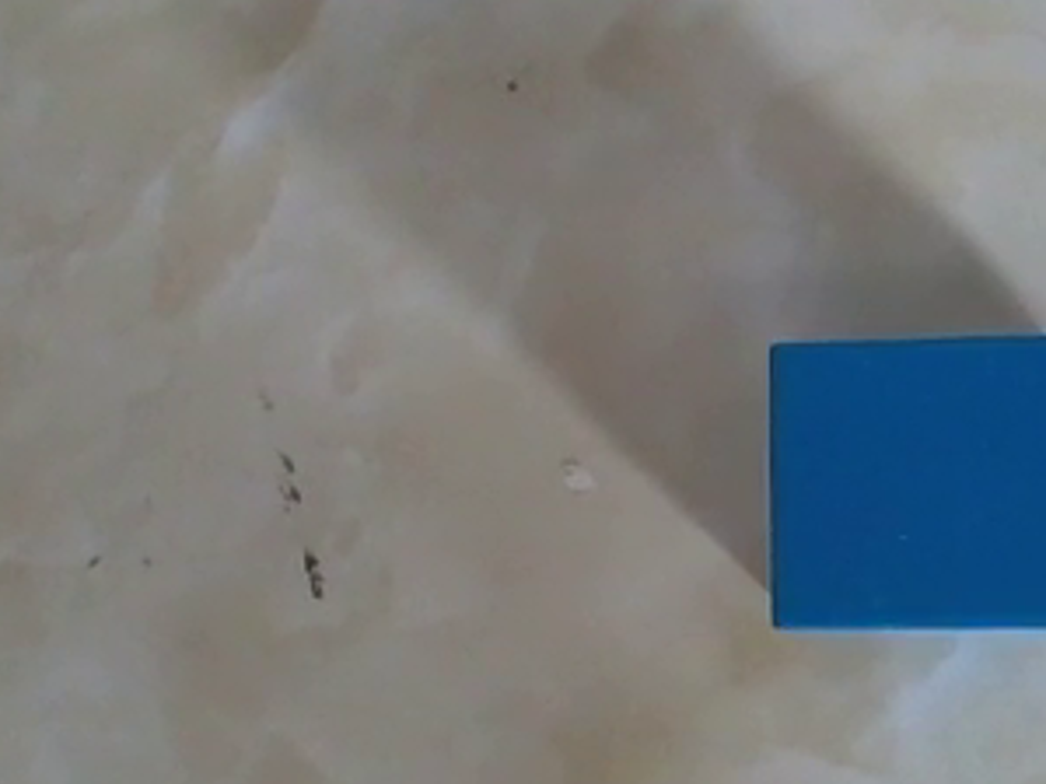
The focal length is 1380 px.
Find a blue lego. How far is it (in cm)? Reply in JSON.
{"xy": [949, 477], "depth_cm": 14.8}
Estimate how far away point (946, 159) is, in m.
0.182
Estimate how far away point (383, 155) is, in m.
0.194
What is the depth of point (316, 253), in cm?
19.4
